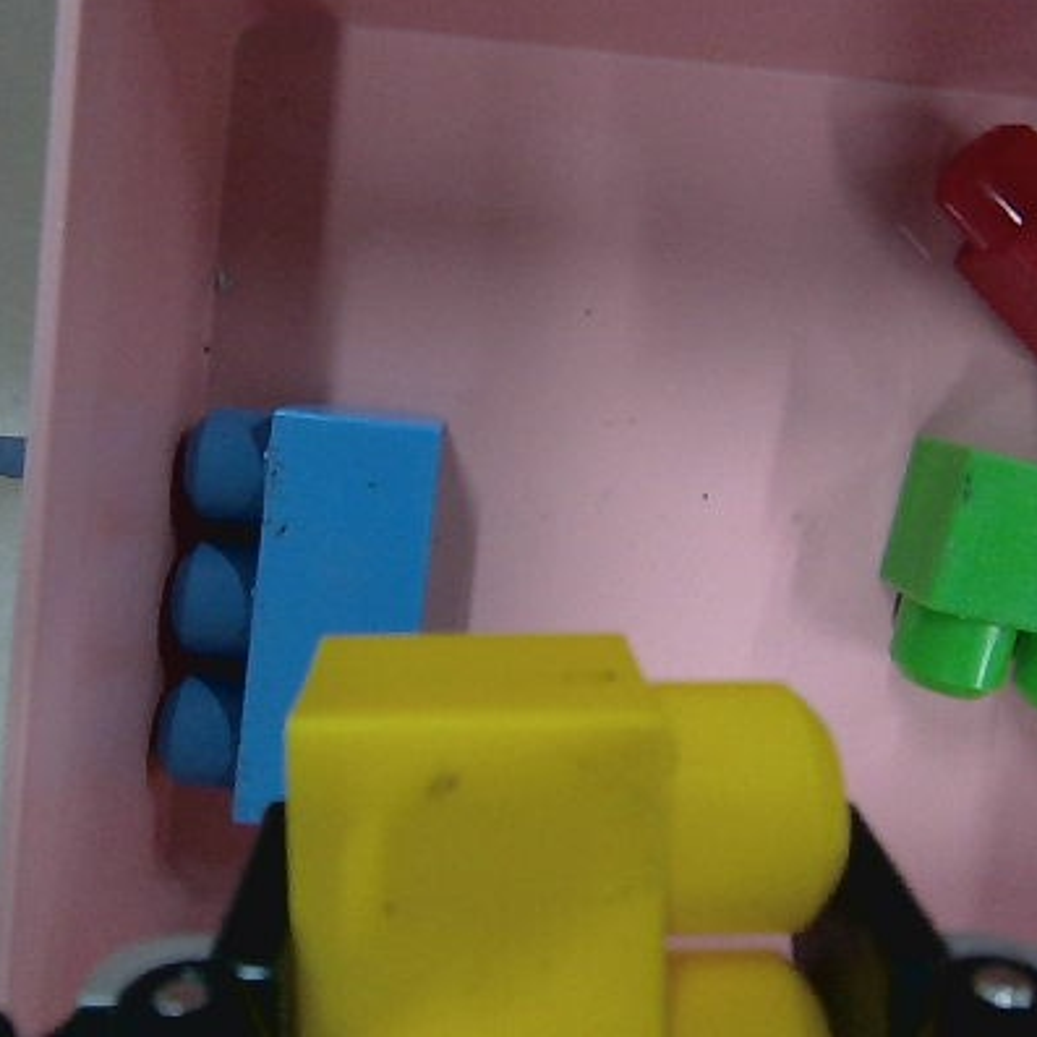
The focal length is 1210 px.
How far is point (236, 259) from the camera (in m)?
0.30
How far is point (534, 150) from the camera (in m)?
0.30
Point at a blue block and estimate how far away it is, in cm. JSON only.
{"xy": [353, 476], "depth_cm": 27.1}
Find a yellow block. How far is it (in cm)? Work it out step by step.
Position in the image: (476, 777)
Opposite edges: (291, 835), (667, 835)
Size in pixels = 667 - 291 = 376 px
Physical size ≈ 3.6 cm
Depth = focal length × physical size / size in pixels = 1210 × 3.6 / 376 = 11.6 cm
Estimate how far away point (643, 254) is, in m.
0.30
